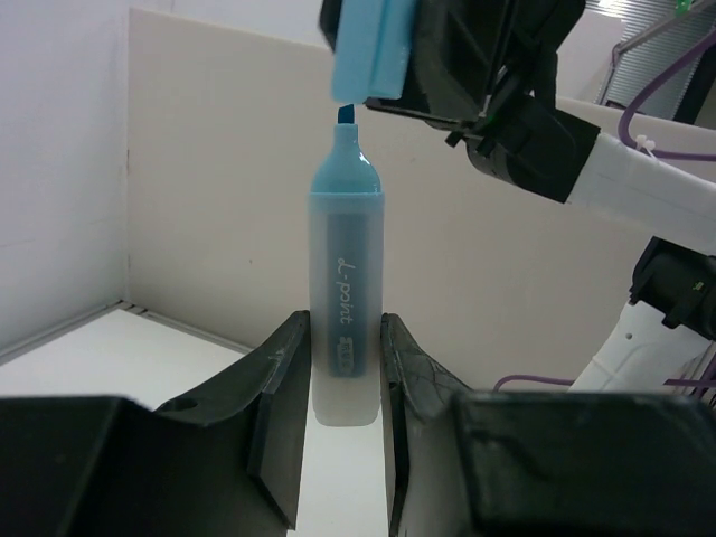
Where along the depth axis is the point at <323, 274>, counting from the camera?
134mm
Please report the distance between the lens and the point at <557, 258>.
712mm
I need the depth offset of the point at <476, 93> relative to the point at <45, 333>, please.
-556mm
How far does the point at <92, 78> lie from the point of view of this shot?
717mm
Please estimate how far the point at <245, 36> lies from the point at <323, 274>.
715mm
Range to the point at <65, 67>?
669mm
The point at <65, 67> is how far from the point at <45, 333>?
438mm
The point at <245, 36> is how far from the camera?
707mm
